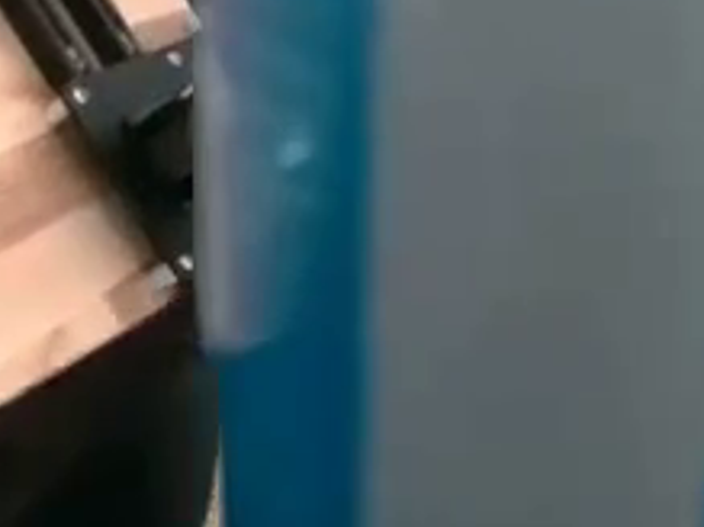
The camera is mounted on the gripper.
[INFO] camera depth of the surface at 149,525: 85 mm.
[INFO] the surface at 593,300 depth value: 57 mm.
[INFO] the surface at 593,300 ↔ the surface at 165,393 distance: 42 mm.
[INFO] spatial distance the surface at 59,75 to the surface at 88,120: 37 mm.
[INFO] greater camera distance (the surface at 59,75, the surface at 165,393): The surface at 59,75.
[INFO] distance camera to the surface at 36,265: 525 mm.
